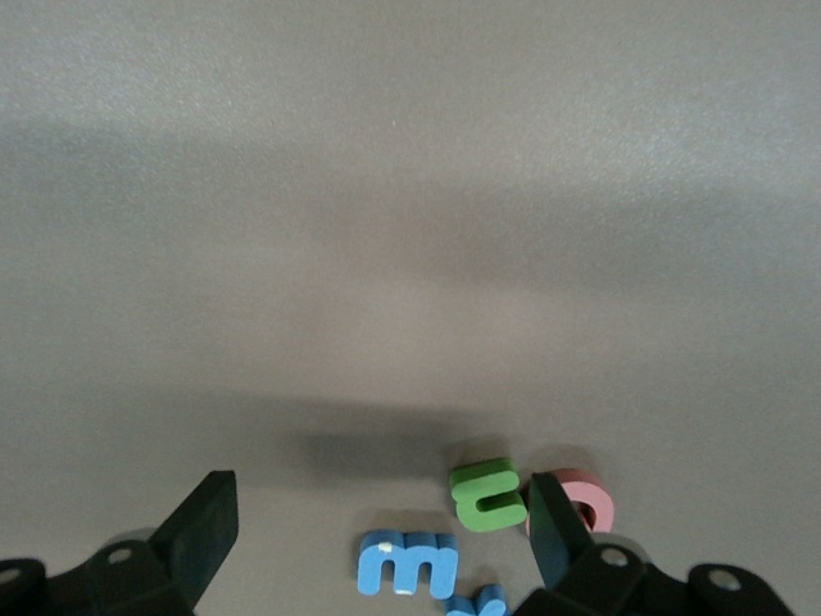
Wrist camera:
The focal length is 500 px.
> To get the blue letter at 408,551 straight ahead of the gripper, up or down in its camera view?
[1] down
[2] up
[1] down
> Report the depth value at the blue letter at 408,551.
[1] 2 cm
[2] 4 cm
[3] 18 cm
[4] 8 cm
[3] 18 cm
